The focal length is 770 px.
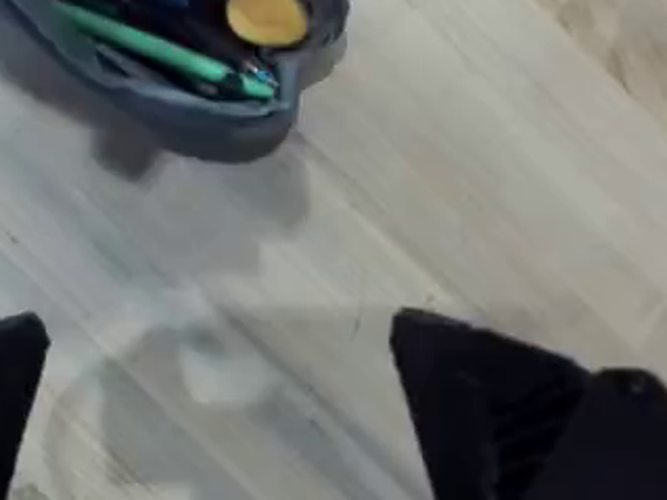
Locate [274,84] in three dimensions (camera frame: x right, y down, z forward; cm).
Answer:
(-2.8, -7.7, 36.1)

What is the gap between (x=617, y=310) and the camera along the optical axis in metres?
0.417

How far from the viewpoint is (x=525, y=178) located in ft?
1.350

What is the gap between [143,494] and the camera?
15.04 inches

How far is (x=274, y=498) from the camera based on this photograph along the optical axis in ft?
1.285

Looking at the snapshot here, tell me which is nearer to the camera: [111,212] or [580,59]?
[111,212]

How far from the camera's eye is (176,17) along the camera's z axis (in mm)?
352

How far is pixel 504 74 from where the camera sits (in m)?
0.411

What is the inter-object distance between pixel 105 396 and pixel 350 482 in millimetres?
134

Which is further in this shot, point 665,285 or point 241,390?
point 665,285

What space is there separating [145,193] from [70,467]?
0.484ft

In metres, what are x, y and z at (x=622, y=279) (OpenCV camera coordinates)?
(0.144, 0.016, 0.418)

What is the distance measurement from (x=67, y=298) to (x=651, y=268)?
0.980ft

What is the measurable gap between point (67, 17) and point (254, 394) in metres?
0.205

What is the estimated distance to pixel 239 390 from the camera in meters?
0.390

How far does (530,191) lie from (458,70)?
0.072 m

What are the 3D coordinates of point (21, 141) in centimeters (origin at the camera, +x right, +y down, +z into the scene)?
(-15.9, -5.6, 37.5)

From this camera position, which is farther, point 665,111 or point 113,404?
point 665,111

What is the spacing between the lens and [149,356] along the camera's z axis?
15.09 inches

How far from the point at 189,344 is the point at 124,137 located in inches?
4.39

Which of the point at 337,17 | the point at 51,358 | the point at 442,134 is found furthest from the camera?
the point at 442,134

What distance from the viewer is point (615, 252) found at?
0.417m

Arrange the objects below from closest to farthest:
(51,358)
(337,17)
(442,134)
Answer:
(337,17) → (51,358) → (442,134)
